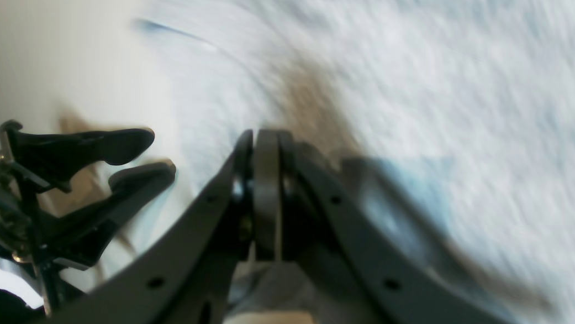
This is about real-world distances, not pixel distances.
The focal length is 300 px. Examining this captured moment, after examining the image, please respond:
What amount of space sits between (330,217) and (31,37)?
0.376 metres

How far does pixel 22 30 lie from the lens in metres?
0.305

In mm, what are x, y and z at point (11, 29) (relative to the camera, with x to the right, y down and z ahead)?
(-298, -144, 315)

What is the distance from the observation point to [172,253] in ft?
0.209

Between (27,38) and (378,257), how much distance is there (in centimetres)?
39.9

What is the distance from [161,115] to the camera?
0.738 feet

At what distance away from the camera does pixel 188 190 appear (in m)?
0.220

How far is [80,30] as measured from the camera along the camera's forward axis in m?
0.258

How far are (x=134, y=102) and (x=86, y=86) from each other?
6.6cm

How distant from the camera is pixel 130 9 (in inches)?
8.92

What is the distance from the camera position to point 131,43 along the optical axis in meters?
0.231

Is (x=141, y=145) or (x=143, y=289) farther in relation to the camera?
(x=141, y=145)

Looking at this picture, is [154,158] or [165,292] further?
[154,158]

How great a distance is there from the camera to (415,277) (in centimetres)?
6.0

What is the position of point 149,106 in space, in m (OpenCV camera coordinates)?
(-0.106, -0.042, 0.230)

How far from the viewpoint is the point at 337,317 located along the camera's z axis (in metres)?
0.074

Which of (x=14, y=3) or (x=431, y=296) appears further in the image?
(x=14, y=3)

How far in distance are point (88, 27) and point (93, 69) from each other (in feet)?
0.111

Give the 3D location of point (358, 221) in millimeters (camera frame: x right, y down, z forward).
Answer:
(18, 15, 76)
